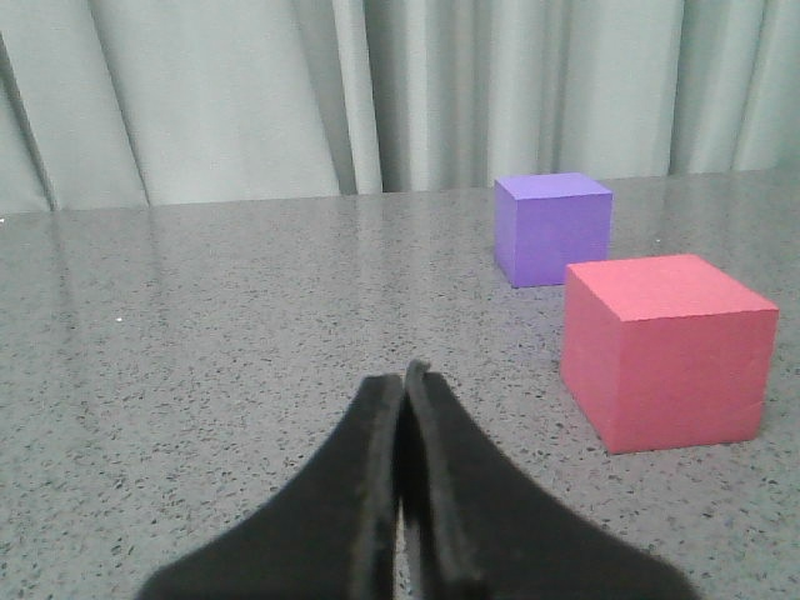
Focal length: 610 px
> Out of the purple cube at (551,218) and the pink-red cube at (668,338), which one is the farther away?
the purple cube
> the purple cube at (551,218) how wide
7.6 cm
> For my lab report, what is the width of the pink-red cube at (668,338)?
8.4 cm
